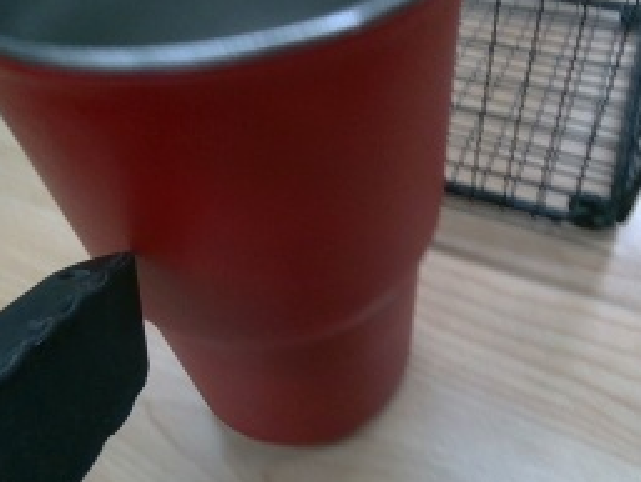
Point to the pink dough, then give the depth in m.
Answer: This photo doesn't show any pink dough.
